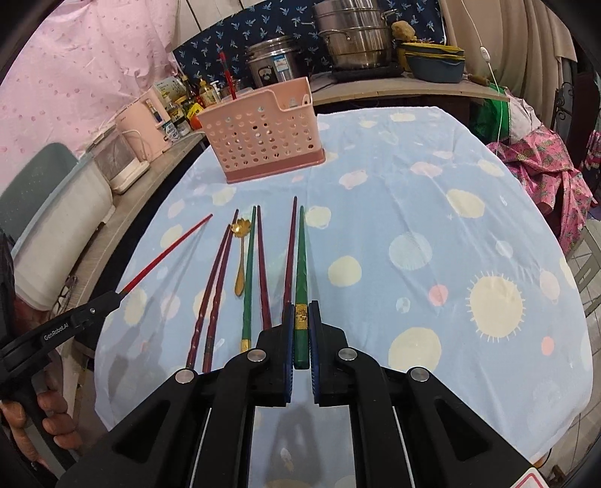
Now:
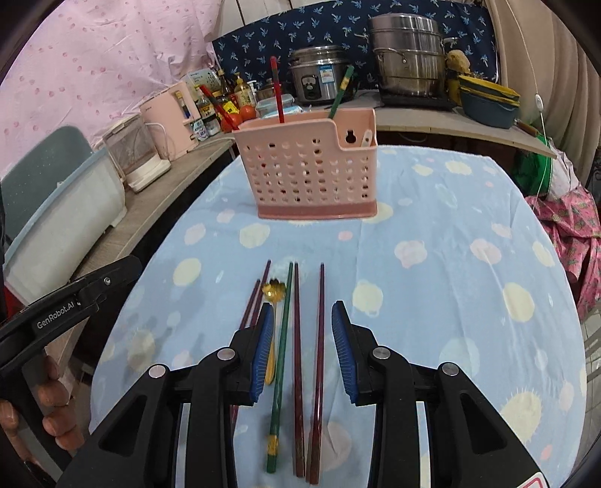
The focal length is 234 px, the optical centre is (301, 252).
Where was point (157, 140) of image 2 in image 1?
[135, 146]
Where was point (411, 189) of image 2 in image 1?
[356, 138]
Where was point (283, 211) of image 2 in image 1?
[245, 173]
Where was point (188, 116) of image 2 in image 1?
[160, 121]
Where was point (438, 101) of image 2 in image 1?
[386, 69]
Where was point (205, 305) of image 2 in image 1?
[187, 254]
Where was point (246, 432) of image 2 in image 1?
[222, 344]
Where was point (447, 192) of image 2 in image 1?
[389, 135]
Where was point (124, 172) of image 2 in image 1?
[108, 179]
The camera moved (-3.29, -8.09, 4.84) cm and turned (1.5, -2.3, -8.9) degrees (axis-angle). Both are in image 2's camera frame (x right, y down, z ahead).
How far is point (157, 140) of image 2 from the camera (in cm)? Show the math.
In image 1: (135, 146)
Lens distortion: too large to triangulate
Depth by eye ≈ 58.6 cm
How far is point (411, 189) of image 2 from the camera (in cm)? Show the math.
In image 1: (356, 138)
Lens distortion: too large to triangulate
Depth by eye ≈ 34.8 cm
